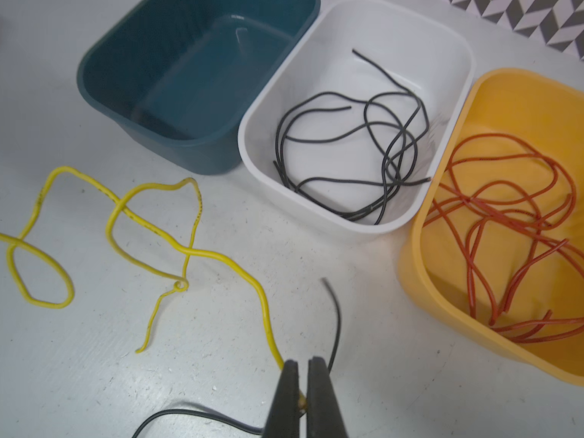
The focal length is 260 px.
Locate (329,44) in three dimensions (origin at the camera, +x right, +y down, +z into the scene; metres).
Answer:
(0.047, -0.201, 0.319)

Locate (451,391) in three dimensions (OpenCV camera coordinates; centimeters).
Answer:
(12.9, 13.2, 20.1)

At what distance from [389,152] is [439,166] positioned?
10.0cm

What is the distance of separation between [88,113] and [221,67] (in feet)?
0.582

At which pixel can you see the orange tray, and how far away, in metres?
(538,106), 0.258 metres

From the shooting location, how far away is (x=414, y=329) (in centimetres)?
22.2

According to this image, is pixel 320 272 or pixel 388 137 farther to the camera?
pixel 388 137

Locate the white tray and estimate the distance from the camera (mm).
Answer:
(333, 40), 321 mm

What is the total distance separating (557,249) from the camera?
235 mm

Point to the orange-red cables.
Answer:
(515, 219)

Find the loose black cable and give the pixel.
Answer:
[339, 320]

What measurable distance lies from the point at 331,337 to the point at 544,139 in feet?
0.978

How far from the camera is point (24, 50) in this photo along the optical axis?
0.372 m

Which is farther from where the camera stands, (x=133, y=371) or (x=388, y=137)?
(x=388, y=137)

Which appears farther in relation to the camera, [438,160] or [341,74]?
[341,74]

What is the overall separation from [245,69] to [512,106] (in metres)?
0.313

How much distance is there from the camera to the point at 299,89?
0.968 ft

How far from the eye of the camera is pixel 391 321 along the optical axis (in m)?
0.226

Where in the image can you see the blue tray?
(190,71)

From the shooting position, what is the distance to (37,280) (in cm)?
25.1

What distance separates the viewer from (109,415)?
20.5 cm

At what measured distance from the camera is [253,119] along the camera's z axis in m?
0.232
